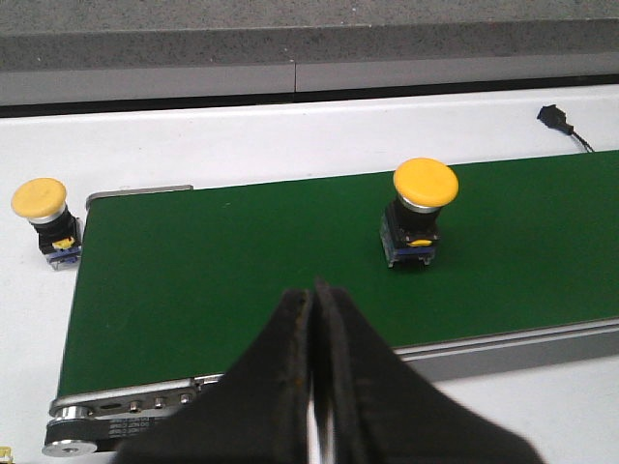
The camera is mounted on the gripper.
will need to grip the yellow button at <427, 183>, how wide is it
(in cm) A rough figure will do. 4
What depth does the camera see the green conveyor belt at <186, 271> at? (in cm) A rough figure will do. 32
